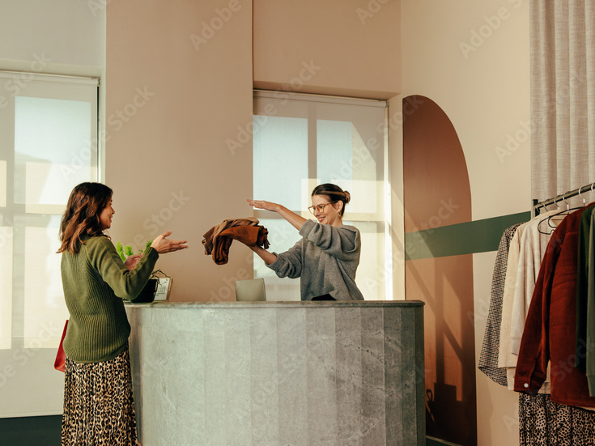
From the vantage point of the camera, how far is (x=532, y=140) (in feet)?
9.55

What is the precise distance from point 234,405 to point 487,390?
1.75 metres

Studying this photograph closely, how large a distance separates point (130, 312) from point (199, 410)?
882 mm

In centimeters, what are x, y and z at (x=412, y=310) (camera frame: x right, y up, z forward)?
(46, -35, 245)

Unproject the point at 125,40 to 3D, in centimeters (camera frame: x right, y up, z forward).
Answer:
(-114, 121, 418)

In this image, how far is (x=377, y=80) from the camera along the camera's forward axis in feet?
15.4

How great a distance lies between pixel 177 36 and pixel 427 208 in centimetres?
207

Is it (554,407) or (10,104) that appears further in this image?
(10,104)

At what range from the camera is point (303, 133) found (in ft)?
15.4

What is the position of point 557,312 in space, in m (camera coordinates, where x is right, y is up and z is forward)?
(0.90, -0.31, 2.12)

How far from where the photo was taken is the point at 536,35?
298 cm

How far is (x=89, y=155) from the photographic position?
437 cm

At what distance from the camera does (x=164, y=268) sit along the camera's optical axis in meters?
4.08

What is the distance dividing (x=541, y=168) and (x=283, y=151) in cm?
219

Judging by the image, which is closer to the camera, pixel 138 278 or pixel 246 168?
pixel 138 278

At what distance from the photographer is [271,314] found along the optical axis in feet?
7.63

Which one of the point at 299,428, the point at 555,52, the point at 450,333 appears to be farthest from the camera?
the point at 450,333

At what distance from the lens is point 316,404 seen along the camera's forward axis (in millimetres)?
2292

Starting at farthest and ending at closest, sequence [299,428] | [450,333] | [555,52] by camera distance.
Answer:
[450,333]
[555,52]
[299,428]

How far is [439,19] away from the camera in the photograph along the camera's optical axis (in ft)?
13.6

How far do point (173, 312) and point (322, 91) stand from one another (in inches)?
102

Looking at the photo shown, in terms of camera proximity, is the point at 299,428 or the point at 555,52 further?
the point at 555,52

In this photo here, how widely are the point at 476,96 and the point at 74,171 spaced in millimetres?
2697
